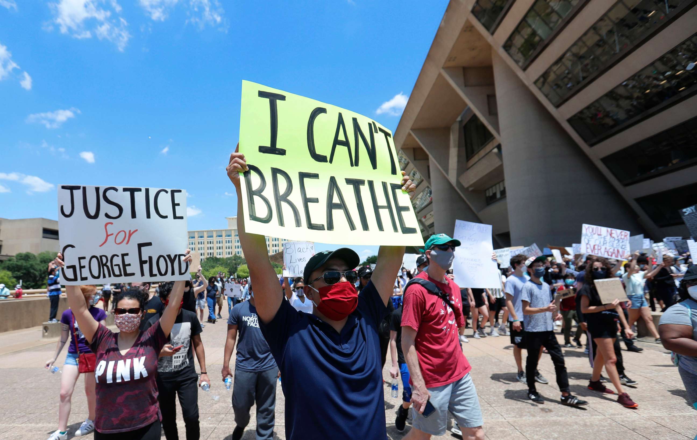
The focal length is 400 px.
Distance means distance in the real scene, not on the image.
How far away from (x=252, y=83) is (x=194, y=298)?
5.51 meters

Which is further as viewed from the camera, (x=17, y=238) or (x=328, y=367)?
(x=17, y=238)

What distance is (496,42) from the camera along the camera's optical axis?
26.1 metres

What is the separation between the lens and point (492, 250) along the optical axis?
233 inches

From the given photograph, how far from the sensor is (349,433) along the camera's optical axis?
1.77 metres

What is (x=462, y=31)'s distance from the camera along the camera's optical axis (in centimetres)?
2886

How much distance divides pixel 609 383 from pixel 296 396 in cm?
650

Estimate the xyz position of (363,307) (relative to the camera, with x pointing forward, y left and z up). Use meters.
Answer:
(2.24, -0.09, -0.49)

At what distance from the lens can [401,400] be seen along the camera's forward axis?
19.3 feet

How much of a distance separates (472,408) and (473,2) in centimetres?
2805

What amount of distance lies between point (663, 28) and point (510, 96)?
10273 millimetres

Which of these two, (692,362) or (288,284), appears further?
(288,284)

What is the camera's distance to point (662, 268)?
32.8ft

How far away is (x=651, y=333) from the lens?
9438 mm

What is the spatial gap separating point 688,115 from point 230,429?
24.7m

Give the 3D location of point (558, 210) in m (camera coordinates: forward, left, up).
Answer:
(26.41, -13.86, 0.65)

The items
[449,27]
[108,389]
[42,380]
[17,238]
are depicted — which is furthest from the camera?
[17,238]

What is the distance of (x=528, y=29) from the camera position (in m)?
23.7

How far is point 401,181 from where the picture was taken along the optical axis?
8.38ft

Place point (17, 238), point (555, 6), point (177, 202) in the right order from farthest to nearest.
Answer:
1. point (17, 238)
2. point (555, 6)
3. point (177, 202)

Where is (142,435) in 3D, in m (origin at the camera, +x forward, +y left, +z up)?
(2.88, 1.48, -1.55)

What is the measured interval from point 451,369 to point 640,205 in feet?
93.2

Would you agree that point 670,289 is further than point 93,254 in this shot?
Yes
